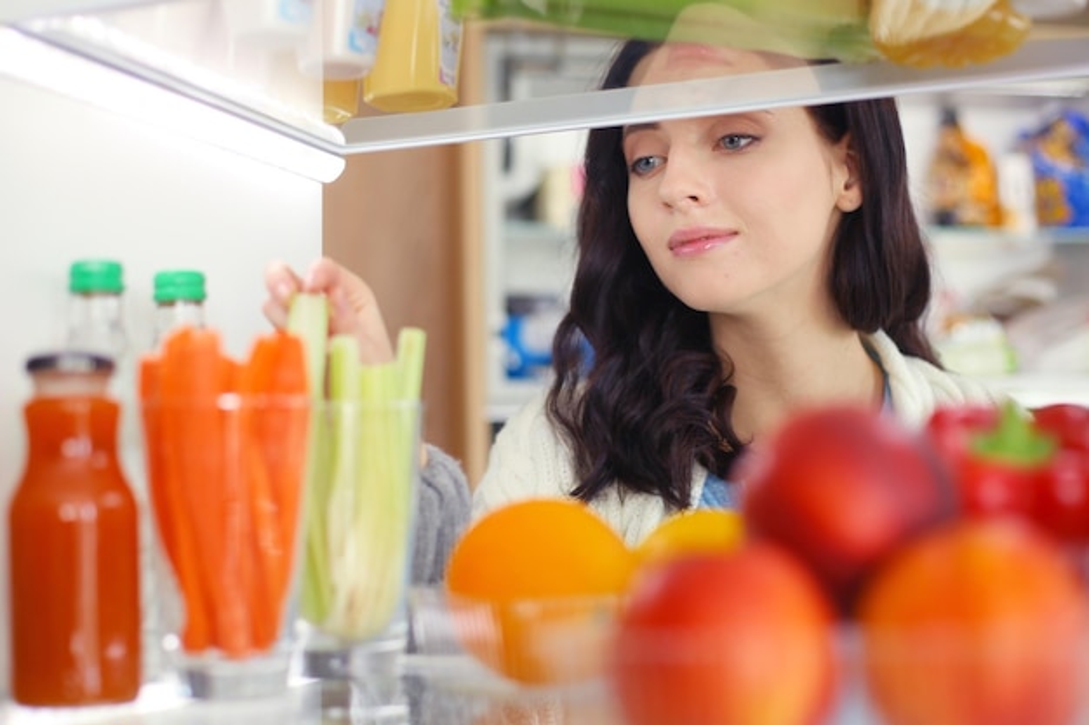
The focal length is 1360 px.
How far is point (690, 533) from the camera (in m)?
0.68
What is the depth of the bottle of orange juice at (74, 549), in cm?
67.5
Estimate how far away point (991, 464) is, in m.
0.57
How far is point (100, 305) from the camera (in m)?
0.79
